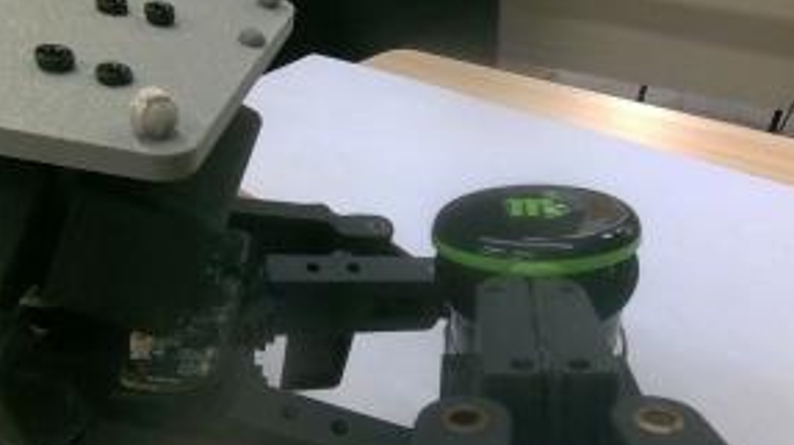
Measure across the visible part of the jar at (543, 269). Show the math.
Real size ≈ 4.1 cm
Edge pixels: (435, 269), (637, 269)
Apparent size = 637 - 435 = 202 px
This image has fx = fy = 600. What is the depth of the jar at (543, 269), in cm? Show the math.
Distance = focal length · real size / apparent size = 600 · 4.1 / 202 = 12.2 cm
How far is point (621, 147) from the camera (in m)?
0.370
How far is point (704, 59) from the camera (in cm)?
137.0
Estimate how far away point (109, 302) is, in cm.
9.7
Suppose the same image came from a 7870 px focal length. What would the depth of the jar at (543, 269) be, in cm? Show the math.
Distance = focal length · real size / apparent size = 7870 · 4.1 / 202 = 159.7 cm
